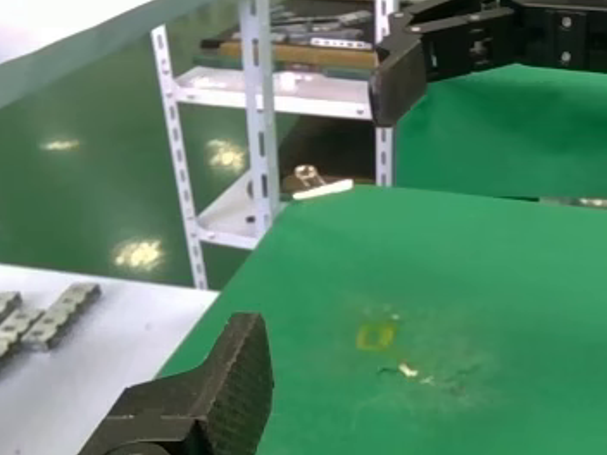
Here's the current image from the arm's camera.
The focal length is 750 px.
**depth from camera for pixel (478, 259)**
approximately 27.6 in

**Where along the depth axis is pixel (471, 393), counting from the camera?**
approximately 21.6 in

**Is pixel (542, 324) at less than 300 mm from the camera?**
no

